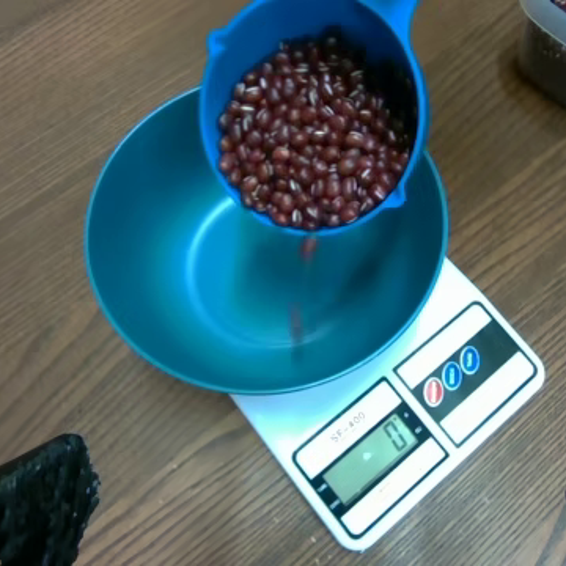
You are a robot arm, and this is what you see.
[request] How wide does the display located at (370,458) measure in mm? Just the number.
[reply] 21
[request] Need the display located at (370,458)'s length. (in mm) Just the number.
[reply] 51
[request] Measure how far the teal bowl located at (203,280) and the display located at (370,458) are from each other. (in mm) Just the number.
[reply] 136
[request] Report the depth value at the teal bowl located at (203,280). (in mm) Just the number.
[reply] 293
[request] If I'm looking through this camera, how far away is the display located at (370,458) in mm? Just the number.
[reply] 274
